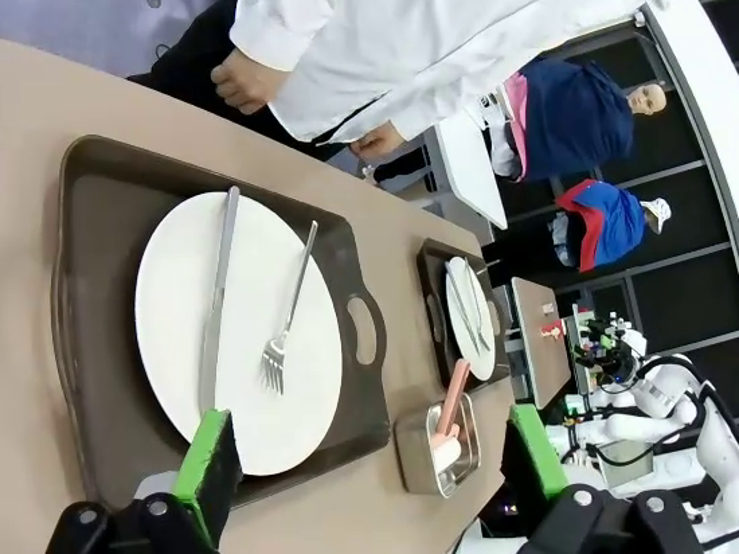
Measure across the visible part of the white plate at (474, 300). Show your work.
Real span ≈ 25.8 cm
Opposite edges: (457, 257), (483, 379)
Span in pixels = √((483 - 457)² + (379 - 257)²) = 125 px
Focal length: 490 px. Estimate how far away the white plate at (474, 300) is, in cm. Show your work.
Depth = focal length × real span / span in pixels = 490 × 25.8 / 125 = 101.1 cm
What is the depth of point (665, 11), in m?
3.471
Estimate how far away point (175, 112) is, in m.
0.434
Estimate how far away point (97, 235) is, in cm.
33.0
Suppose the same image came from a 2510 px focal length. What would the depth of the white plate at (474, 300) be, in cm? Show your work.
Depth = focal length × real span / span in pixels = 2510 × 25.8 / 125 = 518.1 cm
